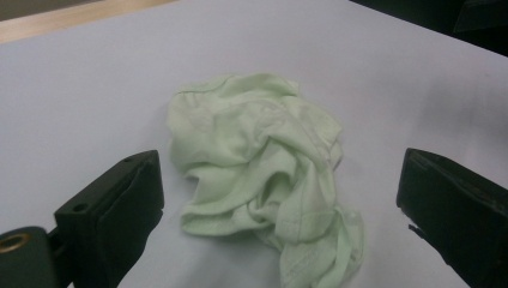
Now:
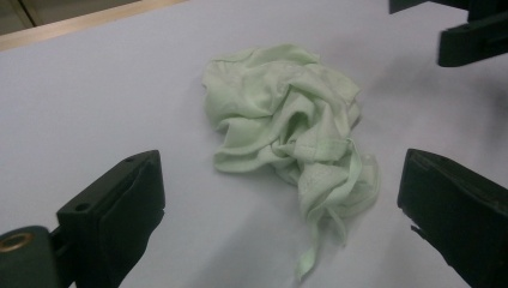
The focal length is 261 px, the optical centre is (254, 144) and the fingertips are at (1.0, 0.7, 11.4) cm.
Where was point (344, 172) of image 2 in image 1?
[332, 250]
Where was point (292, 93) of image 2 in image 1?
[272, 144]
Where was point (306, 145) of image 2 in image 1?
[289, 221]
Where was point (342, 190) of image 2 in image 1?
[330, 276]
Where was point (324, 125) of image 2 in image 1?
[308, 192]
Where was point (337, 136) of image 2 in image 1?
[323, 205]
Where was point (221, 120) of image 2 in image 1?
[189, 169]
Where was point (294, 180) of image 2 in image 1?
[273, 244]
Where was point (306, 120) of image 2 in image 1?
[287, 179]
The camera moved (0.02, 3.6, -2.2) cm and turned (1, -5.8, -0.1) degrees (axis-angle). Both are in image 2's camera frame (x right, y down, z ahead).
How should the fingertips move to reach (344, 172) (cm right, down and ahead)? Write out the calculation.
Same point in image 1: (332, 250)
Lens distortion: small
With the camera's turn undone = (332, 250) rotated by (-1, 5.8, 0.1) degrees = (362, 260)
Disparity in y = 260 - 172 = 88 px
Pixels from centre = 260 - 144 = 116 px
Depth = (focal length · move down - pixels from centre · move ahead) / disparity = (261 · 3.6 - 116 · (-2.2)) / 88 = (939.6 - (-255.2)) / 88 = 1194.8 / 88 = 13.6 cm
Right of the camera = (x - centre x) · depth / focal length = (344 - 254) · 13.6 / 261 = 4.7 cm
Down from the camera = (y - centre y) · depth / focal length = (172 - 144) · 13.6 / 261 = 1.5 cm
Offset = (right, down, depth) - fingertips = (4.7, 1.5, 13.6) - (1.0, 0.7, 11.4) = (3.7, 0.8, 2.2) cm
Between the fingers? no
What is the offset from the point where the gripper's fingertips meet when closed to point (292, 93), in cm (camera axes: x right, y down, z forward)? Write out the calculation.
Same point in image 1: (272, 144)
Lens distortion: small
With the camera's turn undone = (272, 144) rotated by (-1, 5.8, 0.1) degrees = (299, 149)
Disparity in y = 149 - 93 = 56 px
Pixels from centre = 149 - 144 = 5 px
Depth = (focal length · move down - pixels from centre · move ahead) / disparity = (261 · 3.6 - 5 · (-2.2)) / 56 = (939.6 - (-11)) / 56 = 950.6 / 56 = 17.0 cm
Right of the camera = (x - centre x) · depth / focal length = (292 - 254) · 17.0 / 261 = 2.5 cm
Down from the camera = (y - centre y) · depth / focal length = (93 - 144) · 17.0 / 261 = -3.3 cm
Offset = (right, down, depth) - fingertips = (2.5, -3.3, 17.0) - (1.0, 0.7, 11.4) = (1.5, -4.0, 5.6) cm
Between the fingers? no
